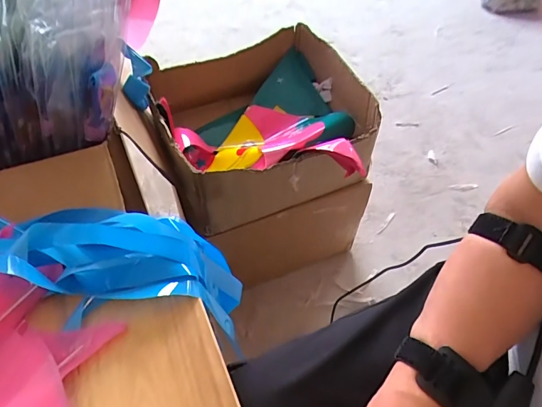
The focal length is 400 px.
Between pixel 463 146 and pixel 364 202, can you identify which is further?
pixel 463 146

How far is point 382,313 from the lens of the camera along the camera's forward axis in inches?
15.51

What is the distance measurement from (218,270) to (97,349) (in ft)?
0.57

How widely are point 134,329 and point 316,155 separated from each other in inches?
16.64

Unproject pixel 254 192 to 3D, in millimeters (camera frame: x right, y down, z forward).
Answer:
(-29, -20, 710)

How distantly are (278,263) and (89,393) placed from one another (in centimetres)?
61.9

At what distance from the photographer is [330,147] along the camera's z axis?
2.224 ft

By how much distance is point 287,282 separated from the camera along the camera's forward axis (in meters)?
0.98

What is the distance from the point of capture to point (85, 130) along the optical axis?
56.6cm

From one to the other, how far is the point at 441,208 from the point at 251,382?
92.4 centimetres

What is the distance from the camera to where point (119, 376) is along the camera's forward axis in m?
0.36

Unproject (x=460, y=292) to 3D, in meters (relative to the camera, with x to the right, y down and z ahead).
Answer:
(0.145, 0.068, 0.305)

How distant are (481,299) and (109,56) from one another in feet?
1.75

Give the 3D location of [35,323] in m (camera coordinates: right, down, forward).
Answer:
(-0.233, 0.119, 0.393)

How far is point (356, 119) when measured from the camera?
874mm

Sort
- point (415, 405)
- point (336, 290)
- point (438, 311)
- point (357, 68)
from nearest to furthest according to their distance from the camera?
point (415, 405)
point (438, 311)
point (336, 290)
point (357, 68)

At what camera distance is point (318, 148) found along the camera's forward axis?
2.236 ft

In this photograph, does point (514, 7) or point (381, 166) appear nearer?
point (381, 166)

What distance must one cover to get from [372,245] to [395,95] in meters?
0.64

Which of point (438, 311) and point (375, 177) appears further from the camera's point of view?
point (375, 177)

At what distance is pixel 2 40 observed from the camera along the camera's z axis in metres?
0.45

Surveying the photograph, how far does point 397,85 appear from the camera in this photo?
57.50 inches

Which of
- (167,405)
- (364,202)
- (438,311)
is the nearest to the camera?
(438,311)
